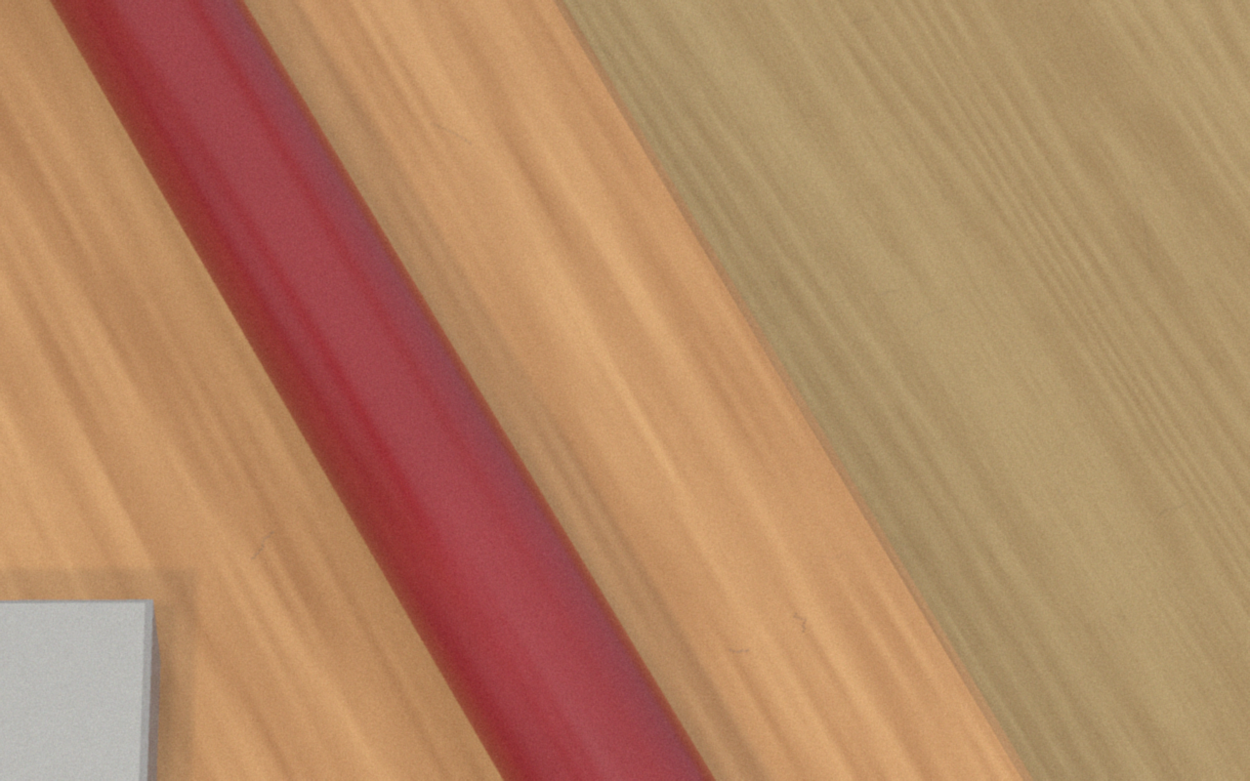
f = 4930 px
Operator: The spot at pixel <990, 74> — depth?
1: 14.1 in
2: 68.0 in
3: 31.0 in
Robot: 2
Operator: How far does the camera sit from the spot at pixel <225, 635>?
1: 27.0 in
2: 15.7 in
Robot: 1
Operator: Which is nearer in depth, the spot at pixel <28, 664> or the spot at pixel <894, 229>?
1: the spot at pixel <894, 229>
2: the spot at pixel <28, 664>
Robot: 2
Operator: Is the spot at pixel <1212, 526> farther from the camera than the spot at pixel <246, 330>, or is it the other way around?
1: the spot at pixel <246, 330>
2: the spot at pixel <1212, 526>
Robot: 2
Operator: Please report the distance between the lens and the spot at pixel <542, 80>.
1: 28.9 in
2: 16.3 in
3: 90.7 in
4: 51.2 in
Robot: 1
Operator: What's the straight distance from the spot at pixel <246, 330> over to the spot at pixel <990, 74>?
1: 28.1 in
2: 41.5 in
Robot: 2
